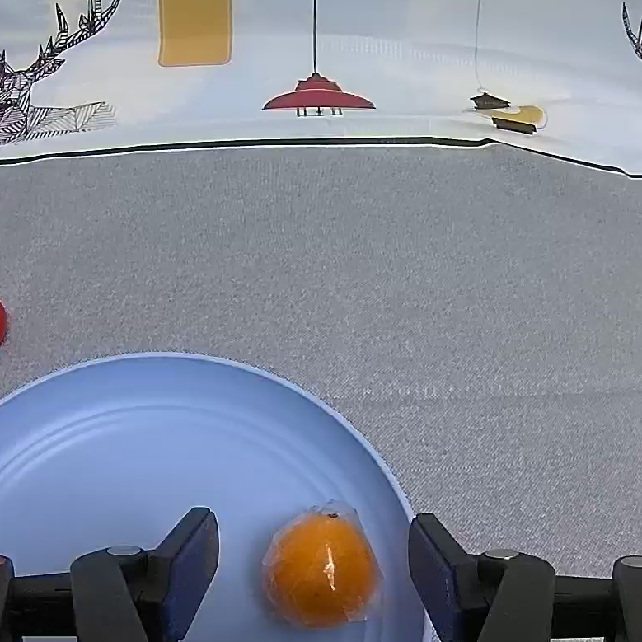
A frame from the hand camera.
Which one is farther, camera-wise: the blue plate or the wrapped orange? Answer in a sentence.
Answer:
I'd go with the blue plate.
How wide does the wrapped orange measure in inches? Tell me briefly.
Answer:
About 1.5 inches across.
